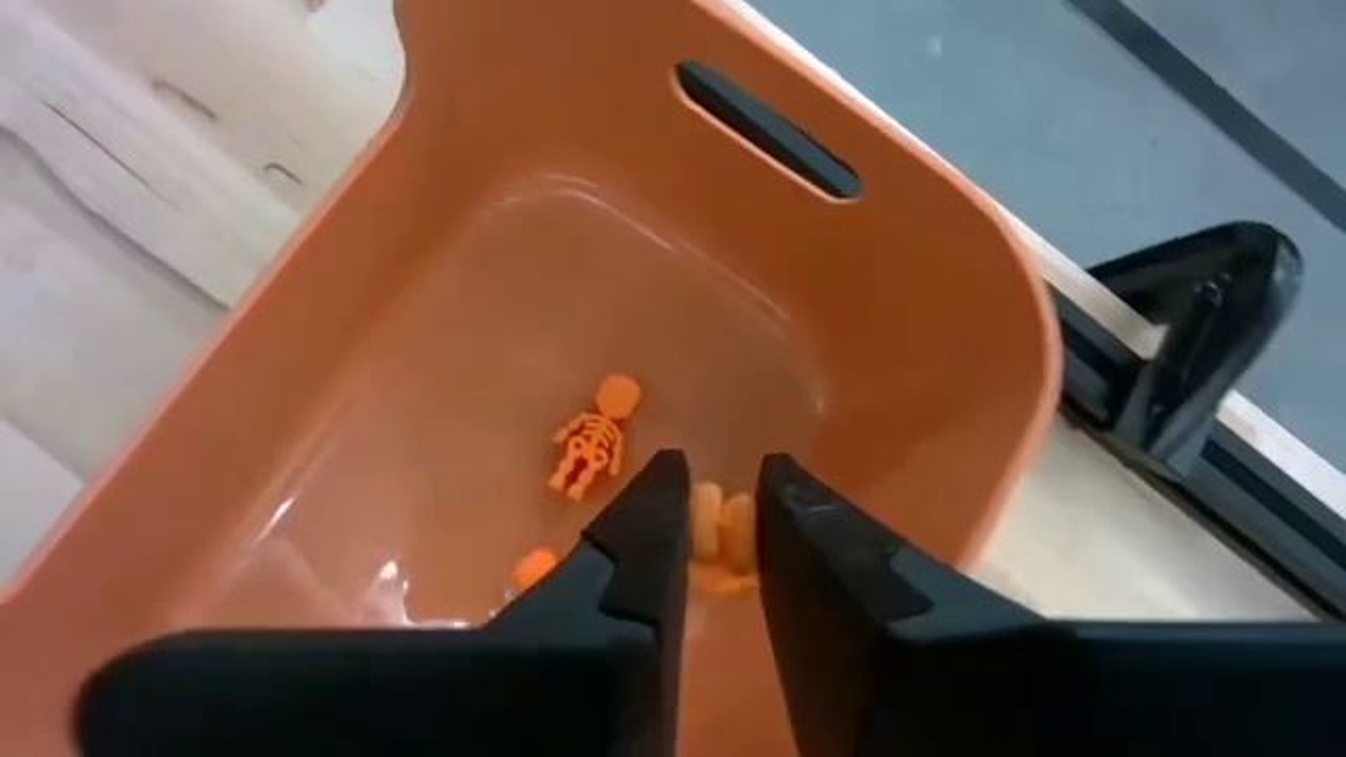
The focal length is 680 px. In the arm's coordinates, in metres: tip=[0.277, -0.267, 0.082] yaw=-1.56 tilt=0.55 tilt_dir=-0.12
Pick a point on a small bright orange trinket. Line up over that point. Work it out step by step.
Small bright orange trinket: at (722, 533)
Where the gripper would land: (683, 495)
Error right in the image ~ -0.002 m
Error up in the image ~ -0.007 m
Image right, in the arm's axes = (cos(yaw), sin(yaw)) = (cos(-1.56), sin(-1.56)) = (0.011, -1.000)
Image up, in the arm's axes = (-sin(yaw), cos(yaw)) = (1.000, 0.011)
Move = error right * image right + error up * image up = -0.002 * (0.011, -1.000) + (-0.007) * (1.000, 0.011) = (-0.007, 0.002) m
Goal = tip + move = (0.277, -0.267) + (-0.007, 0.002) = (0.270, -0.265) m
Length of the move = sqrt((-0.007)**2 + 0.002**2) = 0.007 m
Lined up before moving (within 0.02 m)? 0.007 < 0.02, so yes
